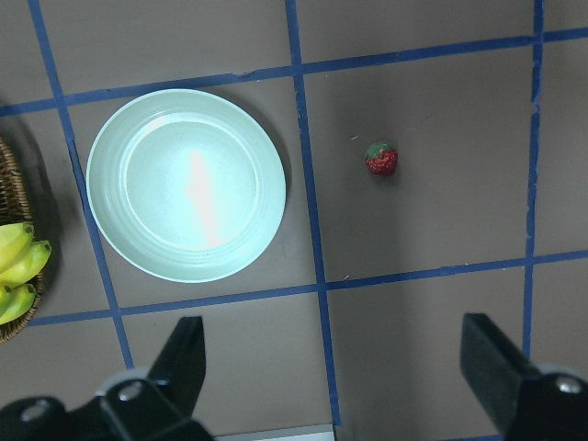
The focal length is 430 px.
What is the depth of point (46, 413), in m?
0.09
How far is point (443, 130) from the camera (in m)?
0.44
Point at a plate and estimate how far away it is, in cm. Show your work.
Position in the image: (186, 183)
Edge pixels: (86, 186), (285, 186)
Size in pixels = 285 - 86 = 199 px
Physical size ≈ 19.7 cm
Distance = focal length · physical size / size in pixels = 430 · 19.7 / 199 = 42.6 cm
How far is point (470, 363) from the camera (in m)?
0.14
